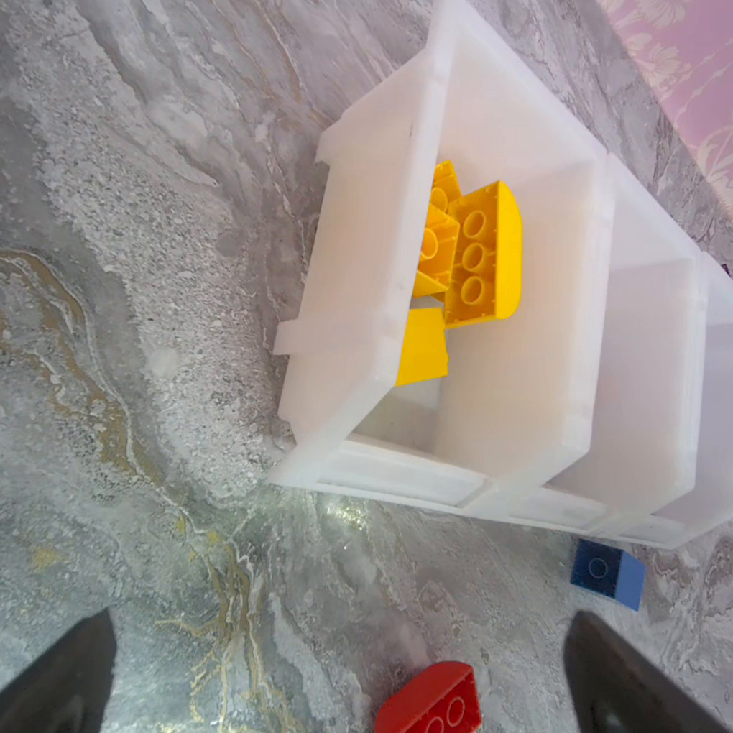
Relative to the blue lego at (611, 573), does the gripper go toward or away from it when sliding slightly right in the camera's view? toward
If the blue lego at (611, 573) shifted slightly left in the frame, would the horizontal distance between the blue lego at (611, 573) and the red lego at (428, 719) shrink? yes
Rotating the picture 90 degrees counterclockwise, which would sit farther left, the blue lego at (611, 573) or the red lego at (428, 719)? the blue lego
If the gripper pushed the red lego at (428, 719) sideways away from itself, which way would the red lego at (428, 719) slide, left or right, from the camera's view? right
